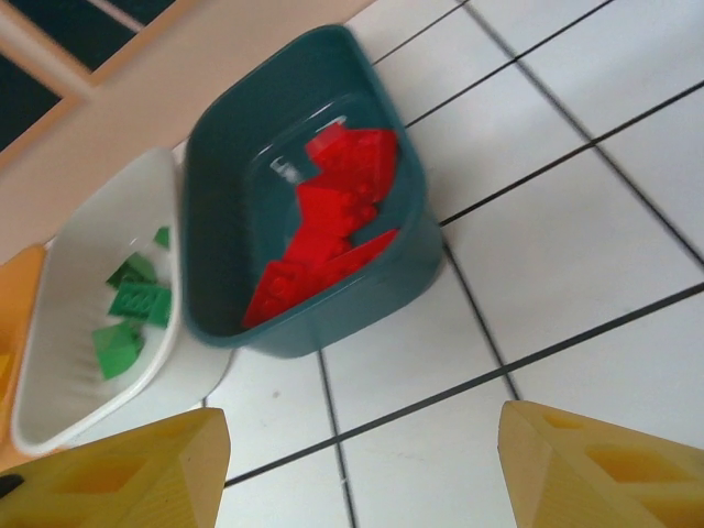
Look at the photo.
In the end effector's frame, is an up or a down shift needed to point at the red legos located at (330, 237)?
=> Down.
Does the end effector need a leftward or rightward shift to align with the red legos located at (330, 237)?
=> Left.
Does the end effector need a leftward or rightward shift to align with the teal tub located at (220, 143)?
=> Left.
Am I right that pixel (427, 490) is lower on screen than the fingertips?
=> Yes.
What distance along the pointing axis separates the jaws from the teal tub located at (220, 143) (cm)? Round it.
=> Around 32 centimeters.
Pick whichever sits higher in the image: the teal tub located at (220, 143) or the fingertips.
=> The teal tub located at (220, 143).
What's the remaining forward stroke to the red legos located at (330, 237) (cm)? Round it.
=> Around 20 centimeters.
